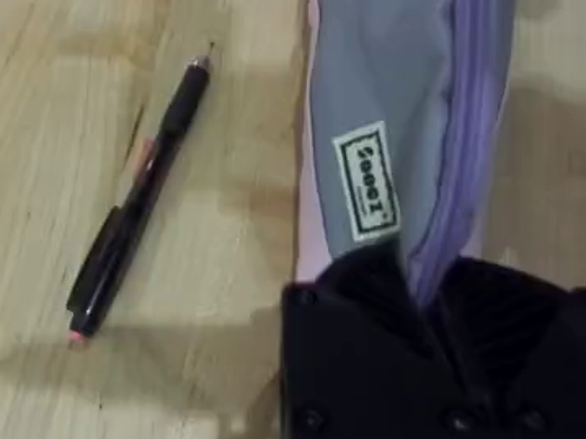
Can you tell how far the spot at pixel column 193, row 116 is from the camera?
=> 26.6 cm
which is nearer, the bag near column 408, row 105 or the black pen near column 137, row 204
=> the bag
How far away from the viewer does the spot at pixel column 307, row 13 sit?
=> 29.3 cm
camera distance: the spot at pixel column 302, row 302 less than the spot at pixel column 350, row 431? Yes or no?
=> no
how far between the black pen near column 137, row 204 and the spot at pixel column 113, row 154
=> 3.0 cm
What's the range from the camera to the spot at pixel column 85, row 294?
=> 23.1 cm
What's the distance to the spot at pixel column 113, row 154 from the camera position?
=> 26.0 cm
